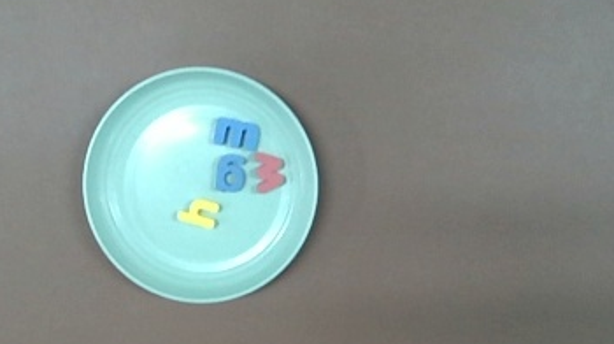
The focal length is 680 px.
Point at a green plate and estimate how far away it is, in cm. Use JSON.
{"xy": [202, 167], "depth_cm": 59.3}
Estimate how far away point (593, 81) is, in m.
0.573
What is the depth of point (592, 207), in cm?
58.9
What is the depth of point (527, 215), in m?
0.592
